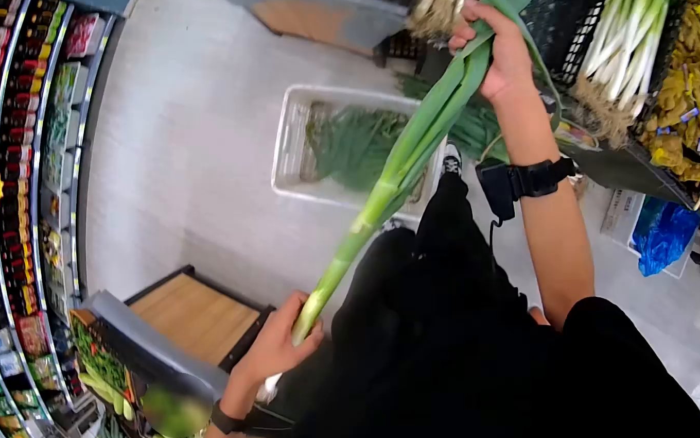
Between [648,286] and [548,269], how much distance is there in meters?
2.239

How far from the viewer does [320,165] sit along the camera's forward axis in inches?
59.87

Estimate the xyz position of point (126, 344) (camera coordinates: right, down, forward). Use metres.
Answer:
(-0.841, 0.466, 0.902)

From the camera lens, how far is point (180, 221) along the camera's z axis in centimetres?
168.0

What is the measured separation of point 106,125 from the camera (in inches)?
65.49

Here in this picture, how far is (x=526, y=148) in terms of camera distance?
0.298 meters

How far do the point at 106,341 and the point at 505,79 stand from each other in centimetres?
139.0

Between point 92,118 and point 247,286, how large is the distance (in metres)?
1.719

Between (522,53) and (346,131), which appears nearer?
(522,53)

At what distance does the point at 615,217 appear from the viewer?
4.603 ft

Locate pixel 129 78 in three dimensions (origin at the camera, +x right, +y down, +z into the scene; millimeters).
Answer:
(-1447, -925, 1561)

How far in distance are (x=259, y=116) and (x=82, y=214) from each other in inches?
67.50

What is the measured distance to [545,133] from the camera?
28.6 centimetres

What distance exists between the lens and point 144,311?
1.172m

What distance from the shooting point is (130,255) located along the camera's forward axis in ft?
5.823

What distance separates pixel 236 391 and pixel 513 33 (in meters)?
0.538

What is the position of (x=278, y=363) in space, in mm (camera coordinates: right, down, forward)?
(-92, 185, 370)

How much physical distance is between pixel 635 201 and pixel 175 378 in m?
2.352

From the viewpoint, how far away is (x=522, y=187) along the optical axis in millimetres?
317
